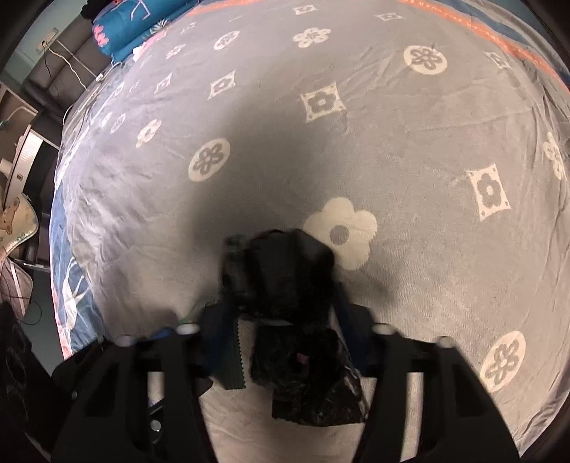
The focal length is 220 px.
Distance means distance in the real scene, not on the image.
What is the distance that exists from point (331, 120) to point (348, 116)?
0.014 metres

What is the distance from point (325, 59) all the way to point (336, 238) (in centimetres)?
17.7

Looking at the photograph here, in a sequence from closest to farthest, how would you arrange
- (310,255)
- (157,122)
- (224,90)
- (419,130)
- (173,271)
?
1. (310,255)
2. (419,130)
3. (173,271)
4. (224,90)
5. (157,122)

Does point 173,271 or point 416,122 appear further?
point 173,271

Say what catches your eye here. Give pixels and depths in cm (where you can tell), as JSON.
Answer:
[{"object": "blue flowered pillow", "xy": [142, 28]}, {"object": "black bag", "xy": [288, 313], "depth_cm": 9.4}]

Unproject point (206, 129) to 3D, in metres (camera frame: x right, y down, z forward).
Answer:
(-0.081, -0.102, 0.194)

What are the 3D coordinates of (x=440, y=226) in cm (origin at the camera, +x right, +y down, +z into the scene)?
(9.5, -0.3, 11.1)

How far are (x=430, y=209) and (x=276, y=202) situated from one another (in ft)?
0.337

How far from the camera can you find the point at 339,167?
0.463 feet

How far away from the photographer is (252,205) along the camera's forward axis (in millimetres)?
155

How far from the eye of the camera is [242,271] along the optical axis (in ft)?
0.327

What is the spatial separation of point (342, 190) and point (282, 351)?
4.04 inches

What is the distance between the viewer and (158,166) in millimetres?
204

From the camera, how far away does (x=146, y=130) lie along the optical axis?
9.26 inches

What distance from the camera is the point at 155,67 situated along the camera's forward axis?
0.980ft

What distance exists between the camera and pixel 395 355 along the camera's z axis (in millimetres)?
61

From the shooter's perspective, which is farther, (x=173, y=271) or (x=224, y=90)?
(x=224, y=90)

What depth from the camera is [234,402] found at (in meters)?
0.118
